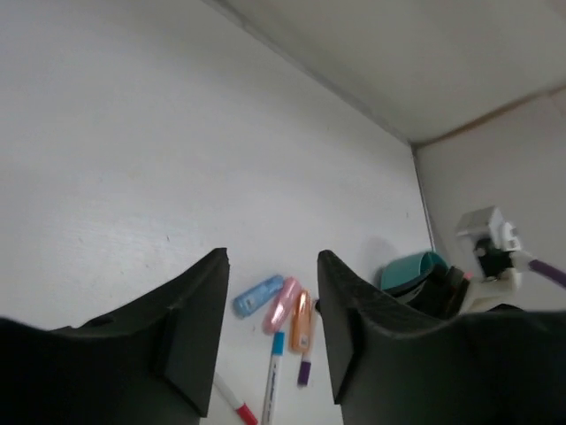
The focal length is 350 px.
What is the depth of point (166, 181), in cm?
41.3
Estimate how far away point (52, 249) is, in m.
0.312
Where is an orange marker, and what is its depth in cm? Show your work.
Position in the image: (303, 307)
Endpoints: (299, 351), (302, 290)
Apparent span = sqrt((302 - 299)**2 + (351 - 290)**2) = 61 px
Physical span ~ 8.3 cm
Depth = focal length * physical span / apparent span = 350 * 8.3 / 61 = 47.6 cm
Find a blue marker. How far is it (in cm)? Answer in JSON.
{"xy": [279, 336], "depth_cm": 45.1}
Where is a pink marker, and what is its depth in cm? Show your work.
Position in the image: (284, 303)
Endpoints: (266, 333), (296, 281)
Apparent span = sqrt((296 - 266)**2 + (333 - 281)**2) = 60 px
Physical span ~ 8.4 cm
Depth = focal length * physical span / apparent span = 350 * 8.4 / 60 = 49.0 cm
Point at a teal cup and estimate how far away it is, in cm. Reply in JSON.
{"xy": [403, 269], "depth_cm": 60.6}
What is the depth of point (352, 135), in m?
0.763
